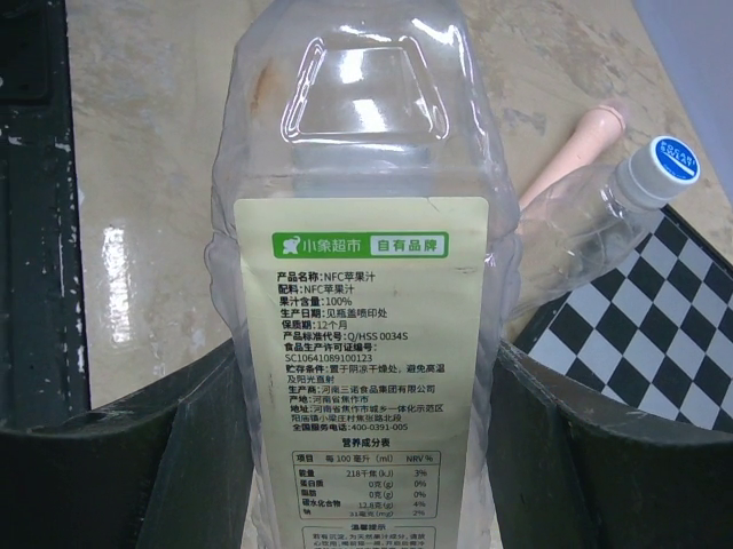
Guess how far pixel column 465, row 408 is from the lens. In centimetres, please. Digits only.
10.7
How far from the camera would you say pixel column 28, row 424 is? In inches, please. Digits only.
11.1
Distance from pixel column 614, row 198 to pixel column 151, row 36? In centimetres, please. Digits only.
40.7
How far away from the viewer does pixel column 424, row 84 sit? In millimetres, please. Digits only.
98
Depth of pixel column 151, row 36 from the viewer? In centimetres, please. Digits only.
40.1
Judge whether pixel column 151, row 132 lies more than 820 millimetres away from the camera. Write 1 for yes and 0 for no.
0
